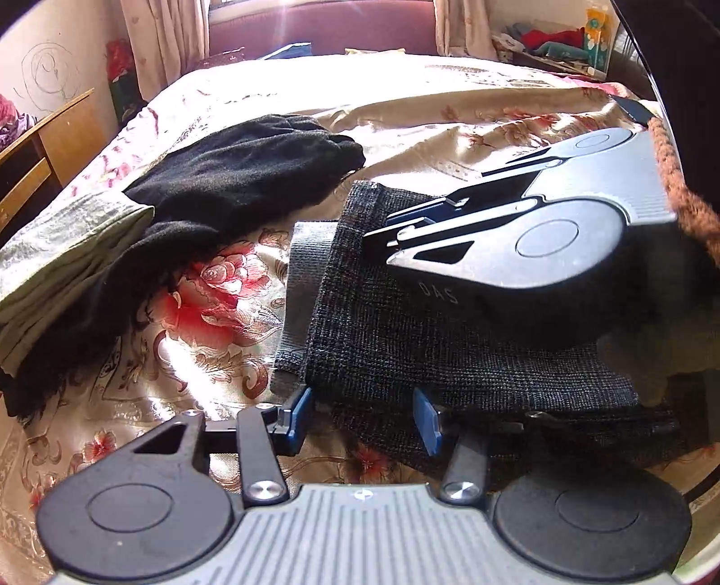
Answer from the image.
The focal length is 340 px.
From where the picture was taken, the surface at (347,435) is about 7 inches away.
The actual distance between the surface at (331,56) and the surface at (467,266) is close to 44 inches.
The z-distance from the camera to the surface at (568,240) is 3 inches.
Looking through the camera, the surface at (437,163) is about 13 inches away.
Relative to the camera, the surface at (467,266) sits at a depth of 3 inches.
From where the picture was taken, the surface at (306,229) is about 8 inches away.
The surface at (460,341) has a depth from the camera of 6 inches.
